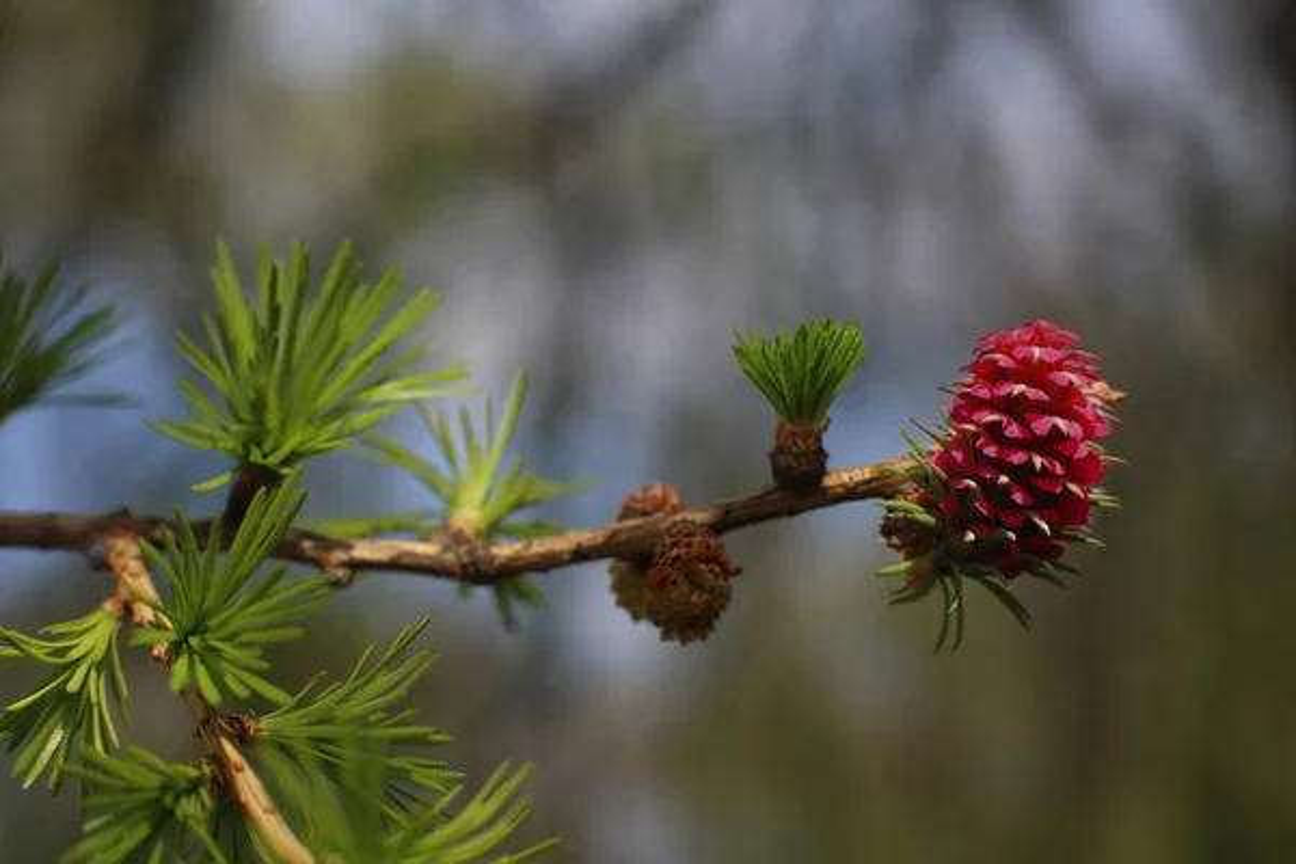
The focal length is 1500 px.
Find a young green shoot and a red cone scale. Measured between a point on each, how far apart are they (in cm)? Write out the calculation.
Young green shoot: at (301, 361), depth: about 12.0 cm
Red cone scale: at (1024, 446), depth: about 10.7 cm
Offset in the image plane: about 5.5 cm
Depth offset = 12.0 - 10.7 = 1.3 cm
Straight-line distance = sqrt(offset in the image plane^2 + depth offset^2) = sqrt(5.5^2 + 1.3^2) = 5.7 cm
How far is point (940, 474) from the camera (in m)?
0.11
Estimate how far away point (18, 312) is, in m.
0.13
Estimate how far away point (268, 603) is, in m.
0.10
